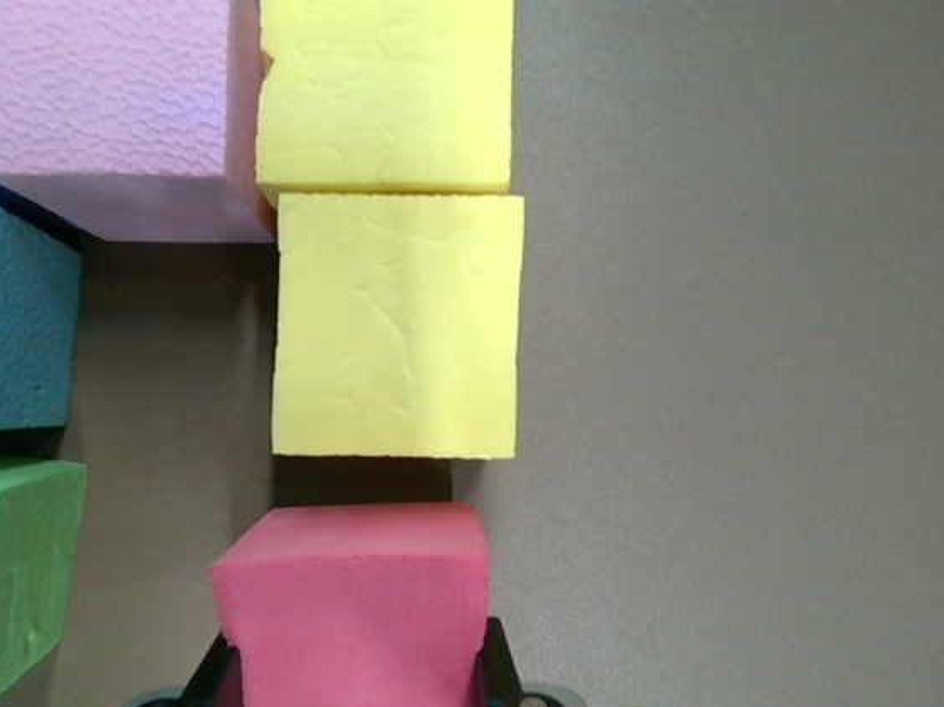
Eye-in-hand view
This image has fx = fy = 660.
gripper opening for the yellow block at (x=400, y=283): 5.7 cm
Euclidean distance the yellow block at (x=400, y=283) to the pink block at (x=352, y=608): 7.6 cm
